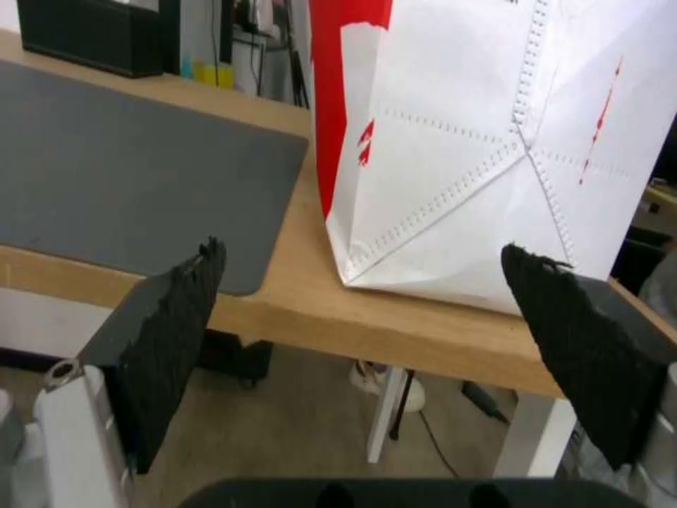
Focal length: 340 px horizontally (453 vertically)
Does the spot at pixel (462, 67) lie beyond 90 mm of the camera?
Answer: yes
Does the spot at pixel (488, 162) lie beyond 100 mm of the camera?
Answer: yes
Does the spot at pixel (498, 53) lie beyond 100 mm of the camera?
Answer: yes
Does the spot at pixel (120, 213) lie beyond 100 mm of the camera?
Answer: yes
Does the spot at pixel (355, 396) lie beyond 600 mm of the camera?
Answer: yes
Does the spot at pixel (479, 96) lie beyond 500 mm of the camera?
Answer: no
